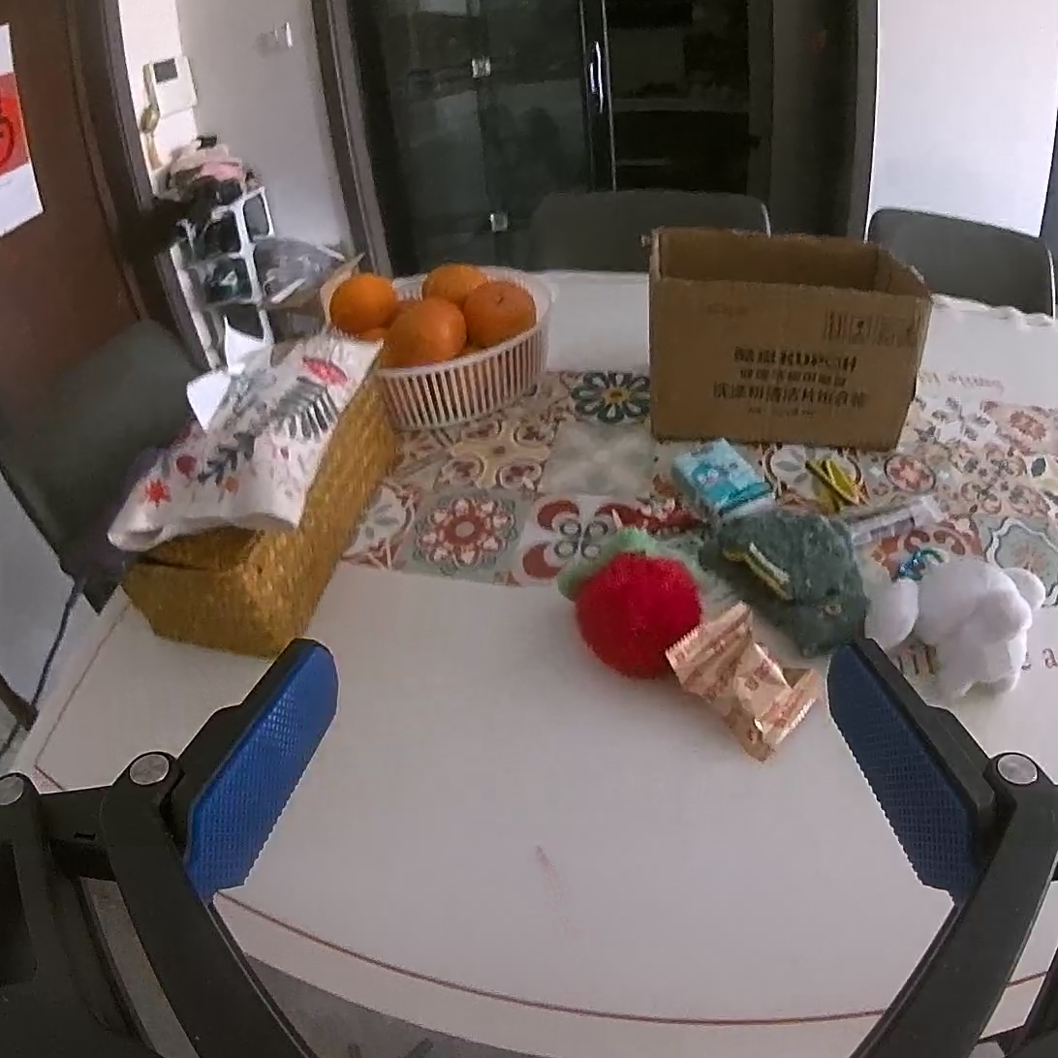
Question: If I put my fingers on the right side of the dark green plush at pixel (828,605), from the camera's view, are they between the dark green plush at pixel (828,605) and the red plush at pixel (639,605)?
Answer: no

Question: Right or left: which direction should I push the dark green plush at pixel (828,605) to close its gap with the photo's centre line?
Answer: left

